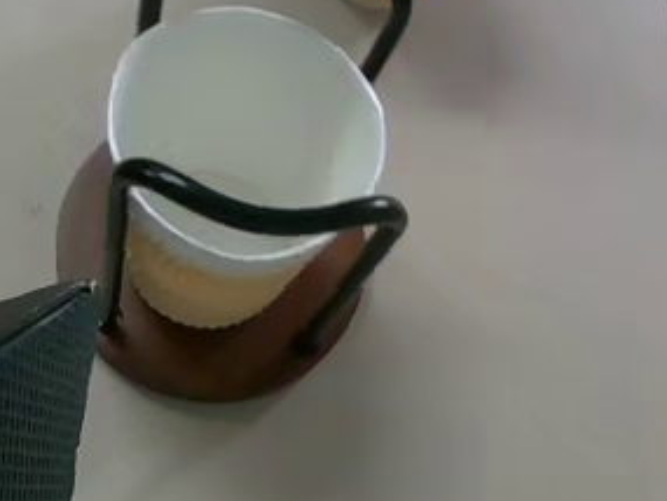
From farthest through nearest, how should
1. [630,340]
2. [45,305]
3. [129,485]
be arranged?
[630,340], [129,485], [45,305]

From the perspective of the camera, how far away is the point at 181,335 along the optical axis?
30.2 cm

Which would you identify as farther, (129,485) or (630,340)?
(630,340)

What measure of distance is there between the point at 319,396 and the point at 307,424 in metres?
0.010

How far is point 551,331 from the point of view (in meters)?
0.348

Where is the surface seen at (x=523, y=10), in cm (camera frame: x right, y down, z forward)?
(8.4, -10.6, 40.3)

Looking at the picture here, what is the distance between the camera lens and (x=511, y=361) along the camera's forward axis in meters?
0.338

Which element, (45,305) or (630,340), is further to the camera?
(630,340)

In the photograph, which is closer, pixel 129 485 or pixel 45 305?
pixel 45 305

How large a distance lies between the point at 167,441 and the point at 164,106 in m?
0.109

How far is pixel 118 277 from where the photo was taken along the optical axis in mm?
280

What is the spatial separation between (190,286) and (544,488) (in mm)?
149

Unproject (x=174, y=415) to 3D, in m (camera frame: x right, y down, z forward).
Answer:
(-0.051, 0.053, 0.300)

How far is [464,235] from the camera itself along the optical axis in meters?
0.352

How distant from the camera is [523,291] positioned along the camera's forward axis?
0.350 meters

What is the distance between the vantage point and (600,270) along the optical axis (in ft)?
1.193

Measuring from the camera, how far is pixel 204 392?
11.80 inches

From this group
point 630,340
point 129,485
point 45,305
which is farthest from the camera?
point 630,340

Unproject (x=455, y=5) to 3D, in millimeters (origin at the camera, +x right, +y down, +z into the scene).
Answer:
(53, -105, 393)

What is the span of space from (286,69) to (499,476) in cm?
16.0

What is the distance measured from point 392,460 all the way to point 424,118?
13.5 cm

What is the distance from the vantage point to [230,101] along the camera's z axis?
0.861 feet

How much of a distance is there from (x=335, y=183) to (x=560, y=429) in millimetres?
141
